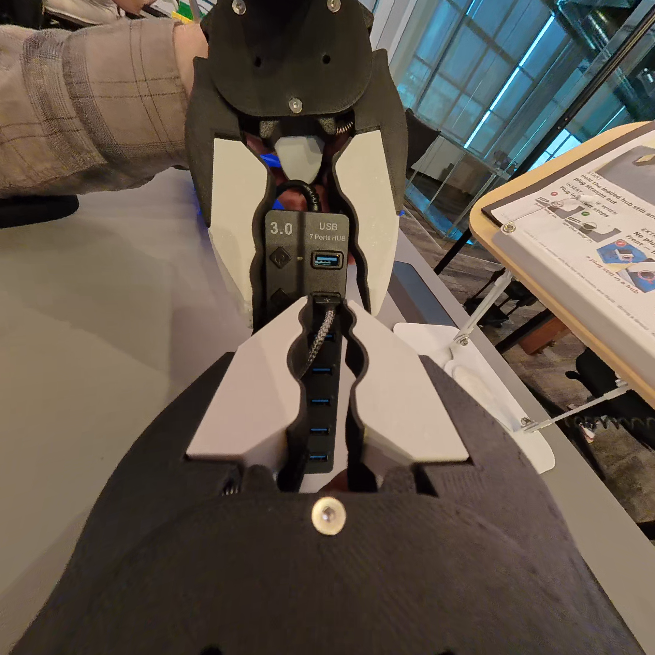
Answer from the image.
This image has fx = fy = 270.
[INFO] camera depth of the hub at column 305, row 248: 14.4 centimetres
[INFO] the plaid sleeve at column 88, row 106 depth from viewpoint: 18.1 centimetres
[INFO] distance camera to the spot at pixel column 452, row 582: 4.2 centimetres
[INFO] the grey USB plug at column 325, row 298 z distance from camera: 14.1 centimetres
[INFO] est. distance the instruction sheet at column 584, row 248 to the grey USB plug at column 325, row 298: 28.1 centimetres
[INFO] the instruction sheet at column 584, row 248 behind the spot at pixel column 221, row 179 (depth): 12.9 centimetres
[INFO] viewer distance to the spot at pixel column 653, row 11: 104.6 centimetres
